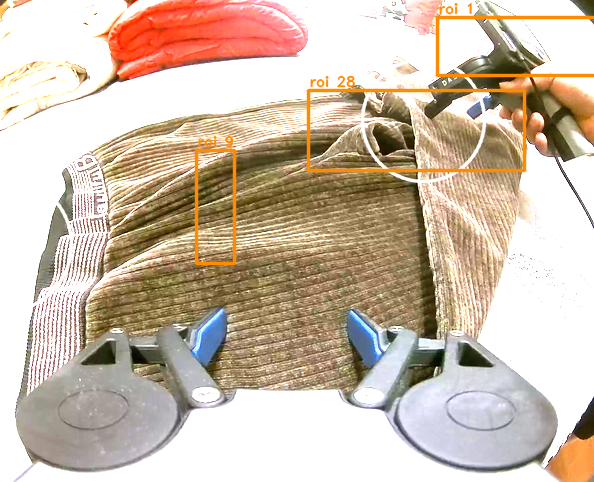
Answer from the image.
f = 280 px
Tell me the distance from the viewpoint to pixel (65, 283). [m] 0.143
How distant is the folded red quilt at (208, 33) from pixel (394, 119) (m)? 0.645
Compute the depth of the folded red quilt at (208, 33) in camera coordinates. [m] 0.603
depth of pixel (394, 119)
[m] 0.329
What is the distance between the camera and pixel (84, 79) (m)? 0.545
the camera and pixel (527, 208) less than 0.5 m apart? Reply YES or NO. YES
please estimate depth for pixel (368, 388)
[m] 0.063
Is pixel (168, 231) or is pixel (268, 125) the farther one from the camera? pixel (268, 125)
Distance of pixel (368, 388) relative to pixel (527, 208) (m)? 0.363
